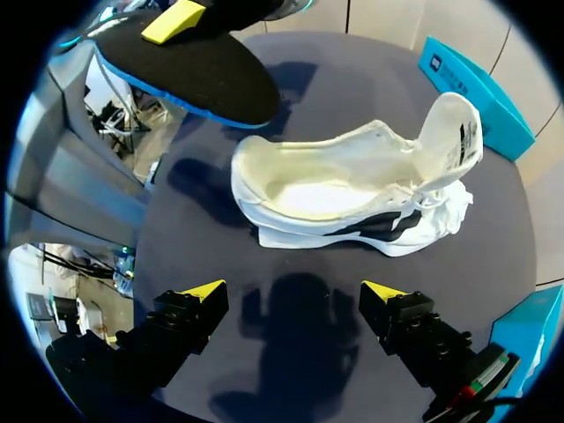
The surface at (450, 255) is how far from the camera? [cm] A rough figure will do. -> Around 19 cm
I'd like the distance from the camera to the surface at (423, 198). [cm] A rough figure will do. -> Around 12 cm
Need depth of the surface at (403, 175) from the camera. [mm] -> Around 172 mm
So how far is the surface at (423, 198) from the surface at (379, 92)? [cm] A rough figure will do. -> Around 31 cm
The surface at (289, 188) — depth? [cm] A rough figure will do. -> Around 20 cm
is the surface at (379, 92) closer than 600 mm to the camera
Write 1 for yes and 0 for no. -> 1
